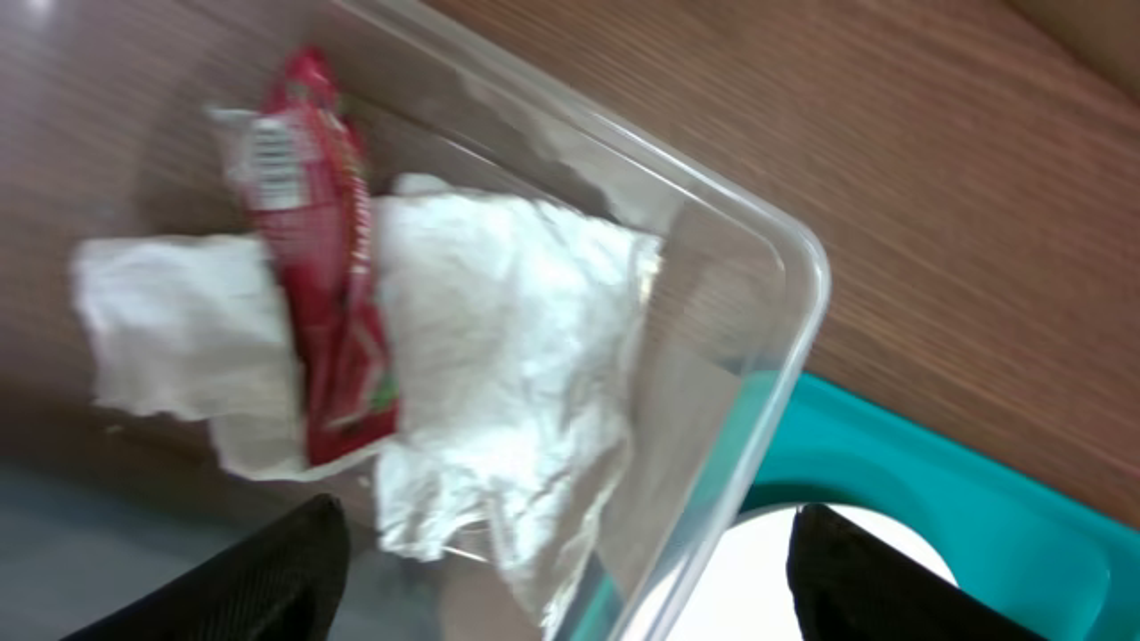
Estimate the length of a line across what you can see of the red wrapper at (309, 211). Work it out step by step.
Physical size: about 13.2 cm
Edge pixels: (287, 67), (346, 452)
Size in the image = sqrt((346 - 287)^2 + (452 - 67)^2) = 389 px
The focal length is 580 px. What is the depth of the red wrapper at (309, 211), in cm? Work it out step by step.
Depth = focal length * physical size / size in the image = 580 * 13.2 / 389 = 19.7 cm
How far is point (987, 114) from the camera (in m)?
0.271
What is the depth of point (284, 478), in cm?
22.4
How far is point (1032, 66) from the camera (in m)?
0.271
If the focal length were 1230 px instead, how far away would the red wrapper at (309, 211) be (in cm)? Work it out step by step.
Depth = focal length * physical size / size in the image = 1230 * 13.2 / 389 = 41.7 cm
